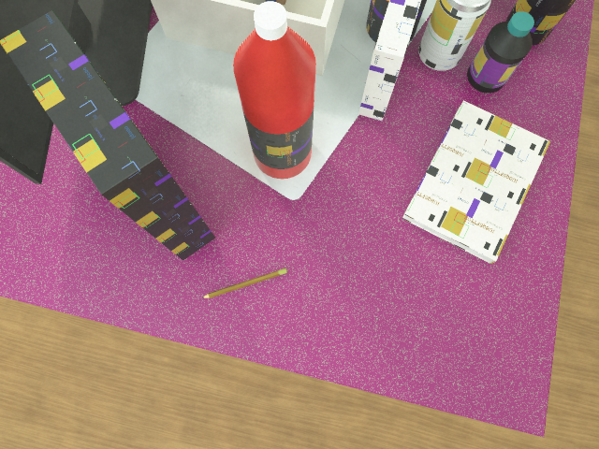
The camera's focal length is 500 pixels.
Could you estimate how far the surface at (182, 60) is from the camera (centimeters)? A rough figure will do.
79 cm
checking depth order, the pencil at (245, 283) or the box at (104, 135) nearer the camera?
the box
i need the depth for the bottle at (501, 53)
[centimeters] A rough figure will do.
69 cm
Which is nearer in depth, the surface at (522, 188) or the surface at (262, 410)?
the surface at (522, 188)
Which sits in front relative to the camera, the surface at (460, 34) or the surface at (312, 52)?
the surface at (312, 52)
Compute the depth of the surface at (463, 228) in camera coordinates. [centimeters] A rough figure will do.
70 cm
Estimate the real-world distance between the pencil at (245, 283) and the bottle at (501, 53). [centimeters] A rough figure will do.
48 cm
Estimate how far from the lens the surface at (486, 112) is. [centimeters] A rough figure will do.
75 cm
